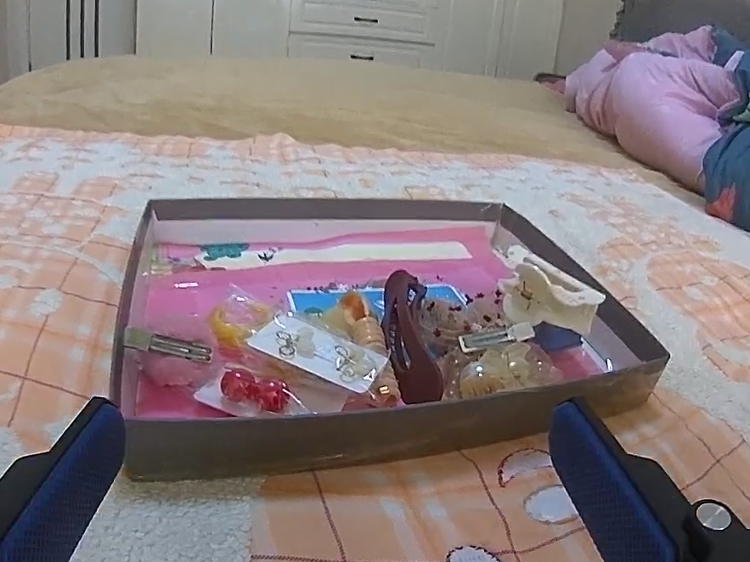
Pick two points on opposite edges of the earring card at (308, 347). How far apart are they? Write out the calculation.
Actual size ≈ 6.4 cm
Edge pixels: (261, 326), (376, 378)
Size in pixels = √((376 - 261)² + (378 - 326)²) = 126 px
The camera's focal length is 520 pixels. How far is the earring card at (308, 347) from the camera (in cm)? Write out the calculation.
Distance from the camera = focal length · actual size / size in pixels = 520 · 6.4 / 126 = 26.4 cm
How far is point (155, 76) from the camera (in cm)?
115.4
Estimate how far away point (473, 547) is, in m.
0.187
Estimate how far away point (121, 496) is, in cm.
19.1
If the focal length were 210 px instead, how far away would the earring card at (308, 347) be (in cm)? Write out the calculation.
Distance from the camera = focal length · actual size / size in pixels = 210 · 6.4 / 126 = 10.7 cm
